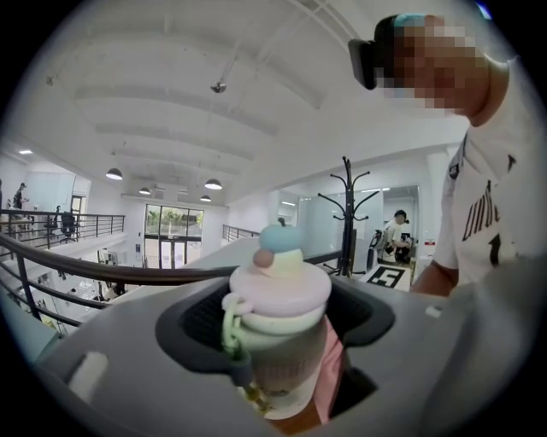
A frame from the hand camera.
At what distance from the camera does the coat rack at (345, 213) appear (m)? No need to be exact.
0.8
Which of these two is further from the camera: the surface at (337, 236), the surface at (370, 155)?
surface at (337, 236)
Give an estimate of the distance between the coat rack at (345, 213) and the surface at (370, 155). Report lengths in m. No need to be exact.
1.2
The surface at (287, 174) vs the surface at (186, 148): is the first one farther from the camera? (Y/N)
N
